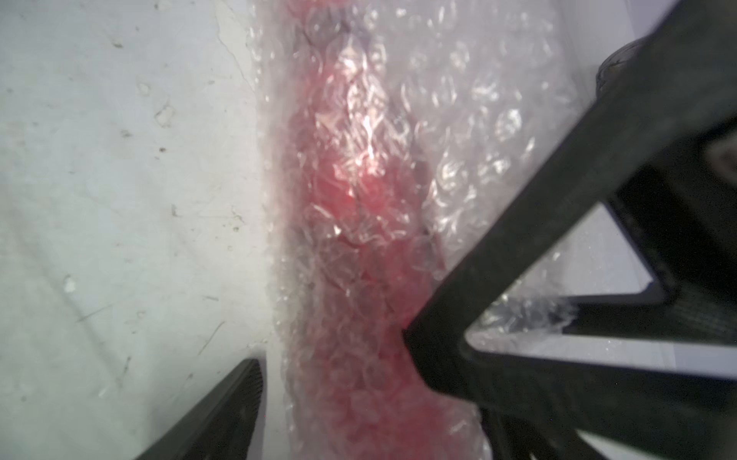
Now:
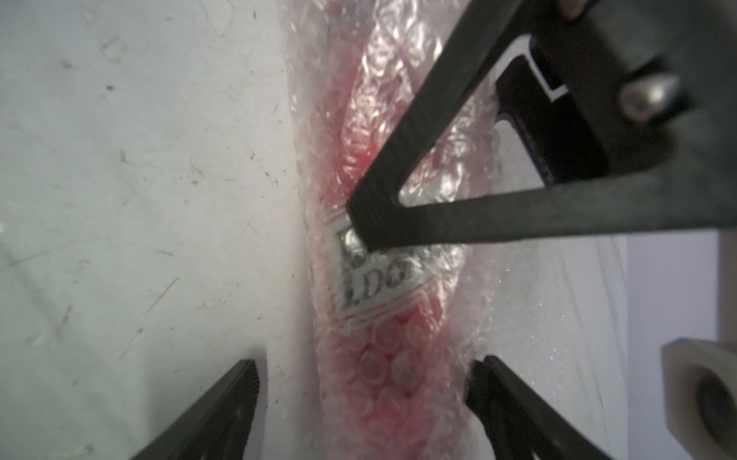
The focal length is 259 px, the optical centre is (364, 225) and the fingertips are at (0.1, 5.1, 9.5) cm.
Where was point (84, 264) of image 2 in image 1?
[141, 315]
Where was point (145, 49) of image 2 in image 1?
[191, 112]
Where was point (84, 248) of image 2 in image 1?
[141, 300]
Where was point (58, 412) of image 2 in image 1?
out of view
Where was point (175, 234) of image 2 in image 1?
[220, 280]
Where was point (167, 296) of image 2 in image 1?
[214, 340]
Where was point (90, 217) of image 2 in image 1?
[146, 270]
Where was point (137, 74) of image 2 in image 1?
[185, 135]
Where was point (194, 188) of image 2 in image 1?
[236, 233]
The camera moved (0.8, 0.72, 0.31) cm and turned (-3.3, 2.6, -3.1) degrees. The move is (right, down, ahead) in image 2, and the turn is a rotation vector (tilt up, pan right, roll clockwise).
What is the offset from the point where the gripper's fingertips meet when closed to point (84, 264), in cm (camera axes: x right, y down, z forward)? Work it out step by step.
Match in image 1: (141, 315)
Lens distortion: small
With the camera's turn undone = (141, 315) rotated by (3.3, -2.6, 3.1) degrees = (119, 289)
Shift in x = 119 - 84 = 35 px
Pixels from centre = 119 - 364 = -245 px
Depth = (focal length × move right - pixels from centre × move ahead) / shift = (259 × 0.8 - (-245) × 0.31) / 35 = (207.2 - (-75.95)) / 35 = 283.15 / 35 = 8.1 cm
Right of the camera = (x - centre x) × depth / focal length = (84 - 364) × 8.1 / 259 = -8.8 cm
Down from the camera = (y - centre y) × depth / focal length = (264 - 225) × 8.1 / 259 = 1.2 cm
From the fingertips = (right, down, depth) - fingertips = (-8.8, 1.2, 8.1) - (0.1, 5.1, 9.5) = (-8.9, -3.9, -1.4) cm
Between the fingers? no
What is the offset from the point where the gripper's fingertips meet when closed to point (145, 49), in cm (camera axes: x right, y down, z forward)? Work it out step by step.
Match in image 1: (191, 112)
Lens distortion: small
With the camera's turn undone = (191, 112) rotated by (3.3, -2.6, 3.1) degrees = (175, 79)
Shift in x = 175 - 145 = 30 px
Pixels from centre = 175 - 364 = -189 px
Depth = (focal length × move right - pixels from centre × move ahead) / shift = (259 × 0.8 - (-189) × 0.31) / 30 = (207.2 - (-58.59)) / 30 = 265.79 / 30 = 8.9 cm
Right of the camera ≈ -7.5 cm
Down from the camera ≈ -5.7 cm
From the fingertips = (right, down, depth) - fingertips = (-7.5, -5.7, 8.9) - (0.1, 5.1, 9.5) = (-7.6, -10.8, -0.6) cm
Between the fingers? no
